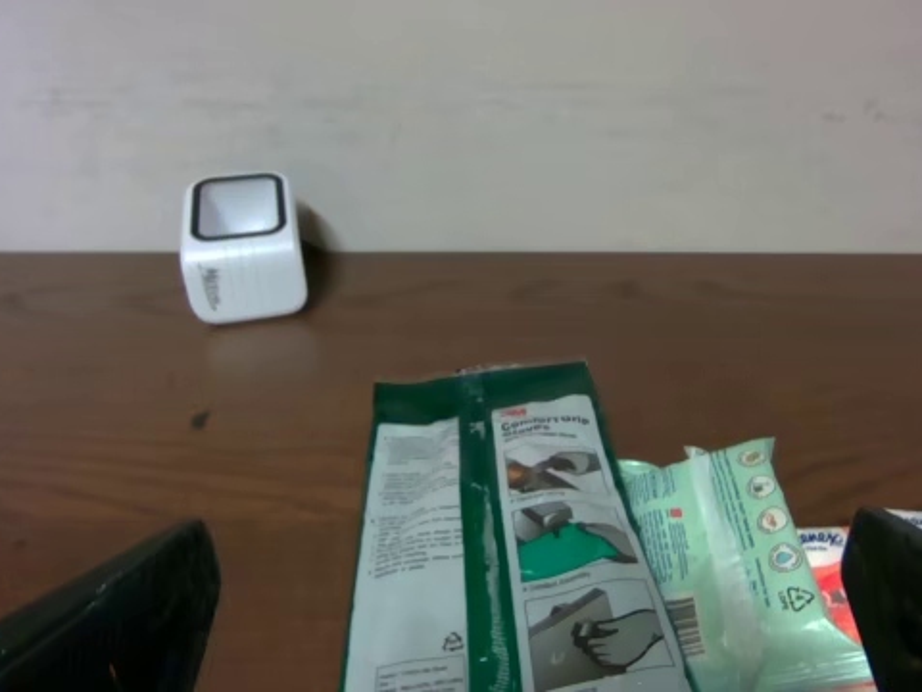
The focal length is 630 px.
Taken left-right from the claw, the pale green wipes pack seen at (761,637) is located 88mm to the right.
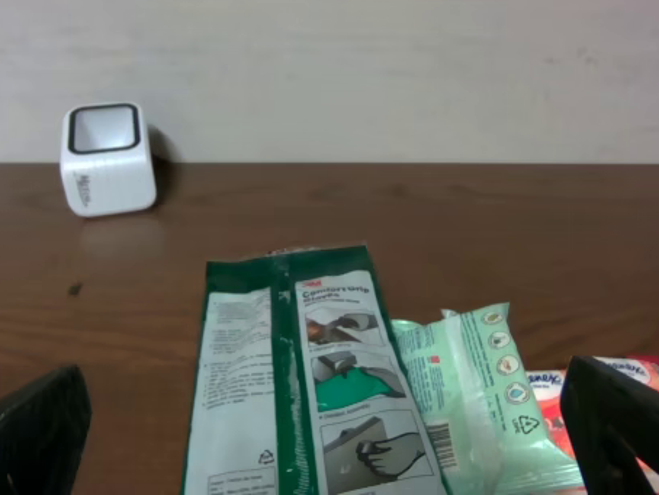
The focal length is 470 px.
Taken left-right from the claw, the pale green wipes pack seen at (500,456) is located 88mm to the right.
